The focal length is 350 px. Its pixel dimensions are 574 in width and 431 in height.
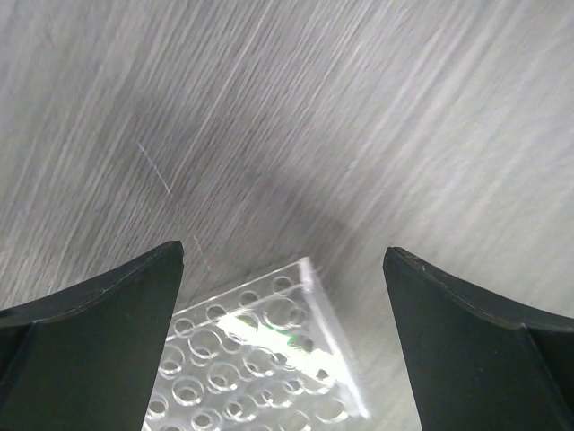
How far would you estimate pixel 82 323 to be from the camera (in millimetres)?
79

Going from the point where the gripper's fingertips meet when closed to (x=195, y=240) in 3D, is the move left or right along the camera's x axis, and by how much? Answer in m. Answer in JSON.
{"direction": "left", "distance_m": 0.045}

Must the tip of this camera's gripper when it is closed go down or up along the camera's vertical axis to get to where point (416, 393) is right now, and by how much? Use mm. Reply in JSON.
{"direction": "down", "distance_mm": 41}

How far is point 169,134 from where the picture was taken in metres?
0.166

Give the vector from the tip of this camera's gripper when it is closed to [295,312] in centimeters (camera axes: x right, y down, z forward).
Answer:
(0.7, 3.4, 3.8)

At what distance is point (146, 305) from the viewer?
11.4 cm

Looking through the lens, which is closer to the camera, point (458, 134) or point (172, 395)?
point (458, 134)

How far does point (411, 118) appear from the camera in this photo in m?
0.166

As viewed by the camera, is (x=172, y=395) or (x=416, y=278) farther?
(x=172, y=395)

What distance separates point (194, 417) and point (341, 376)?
3.50 inches

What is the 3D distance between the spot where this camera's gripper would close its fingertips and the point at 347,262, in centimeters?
4.7

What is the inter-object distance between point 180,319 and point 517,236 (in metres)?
0.183

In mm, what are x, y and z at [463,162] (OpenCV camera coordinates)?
(86, -26, 171)

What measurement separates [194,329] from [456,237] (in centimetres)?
14.7

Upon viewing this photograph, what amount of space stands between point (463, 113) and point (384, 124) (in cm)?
3.8

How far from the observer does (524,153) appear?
0.171m

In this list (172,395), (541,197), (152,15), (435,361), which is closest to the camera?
(435,361)

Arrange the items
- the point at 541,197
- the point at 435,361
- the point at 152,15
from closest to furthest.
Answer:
the point at 435,361
the point at 152,15
the point at 541,197

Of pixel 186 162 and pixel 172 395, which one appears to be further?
pixel 172 395

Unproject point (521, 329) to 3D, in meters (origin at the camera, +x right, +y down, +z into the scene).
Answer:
(0.043, 0.021, 0.064)

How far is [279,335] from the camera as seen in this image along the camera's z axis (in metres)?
0.190

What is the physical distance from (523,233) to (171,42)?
0.644 feet

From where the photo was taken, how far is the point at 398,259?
133mm

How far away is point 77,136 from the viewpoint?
0.166 m

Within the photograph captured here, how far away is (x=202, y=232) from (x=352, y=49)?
0.368 feet

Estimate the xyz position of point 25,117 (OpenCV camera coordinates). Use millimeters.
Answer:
(-124, -46, 163)

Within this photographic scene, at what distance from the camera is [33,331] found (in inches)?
2.53
